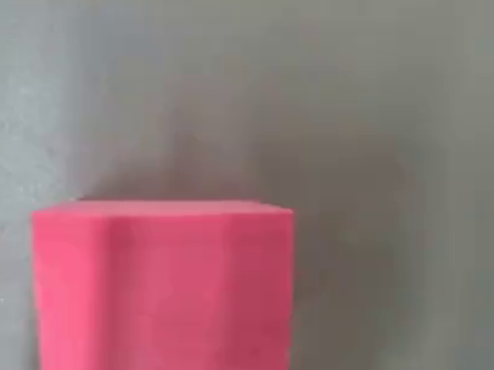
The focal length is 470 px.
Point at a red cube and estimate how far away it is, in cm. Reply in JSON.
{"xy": [162, 297], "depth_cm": 11.1}
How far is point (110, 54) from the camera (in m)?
0.161
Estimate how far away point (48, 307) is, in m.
0.108
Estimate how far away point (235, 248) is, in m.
0.112
